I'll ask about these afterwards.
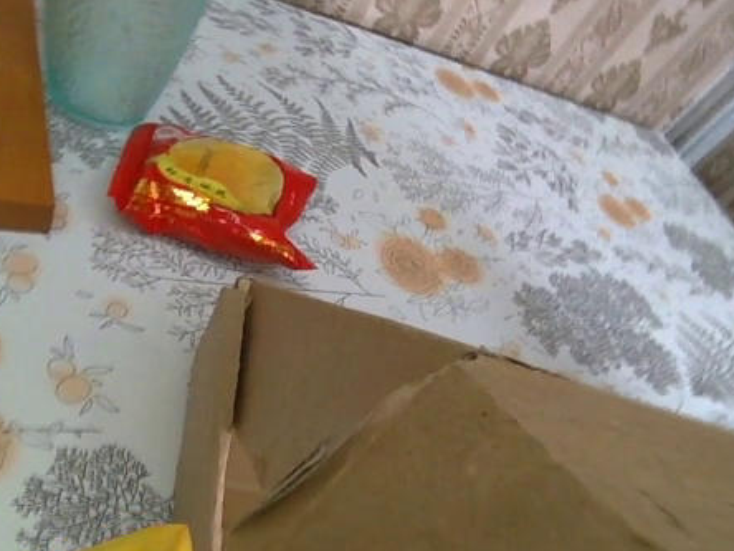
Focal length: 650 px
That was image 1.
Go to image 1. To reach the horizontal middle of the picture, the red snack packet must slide right.
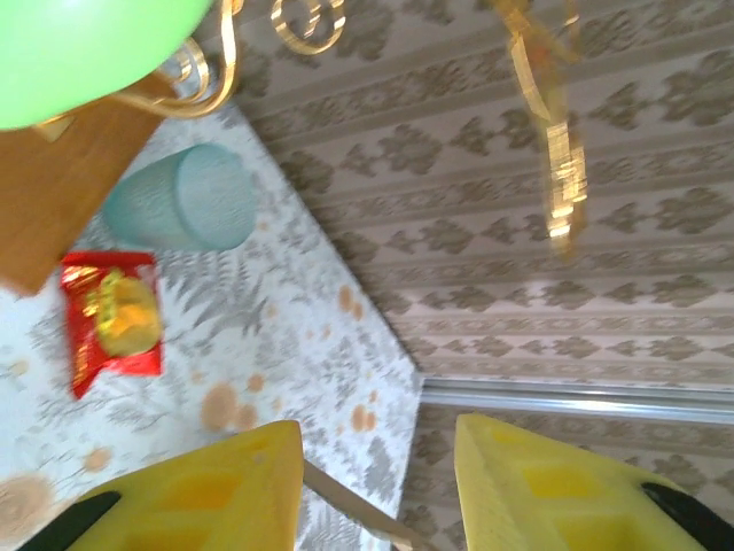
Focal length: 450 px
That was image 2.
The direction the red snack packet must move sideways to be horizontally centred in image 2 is right.
